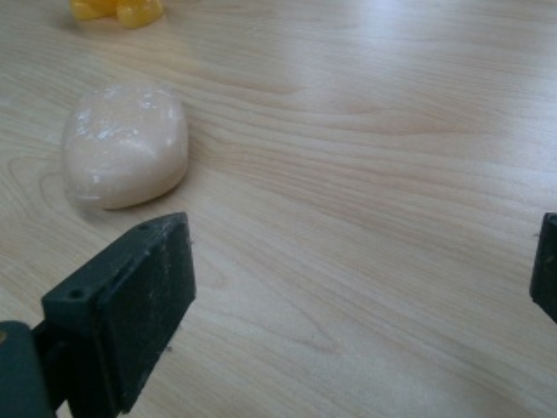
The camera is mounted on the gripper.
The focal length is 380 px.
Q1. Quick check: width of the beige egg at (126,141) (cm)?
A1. The beige egg at (126,141): about 5.4 centimeters.

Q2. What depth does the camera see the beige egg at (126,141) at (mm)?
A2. Maybe 162 millimeters.

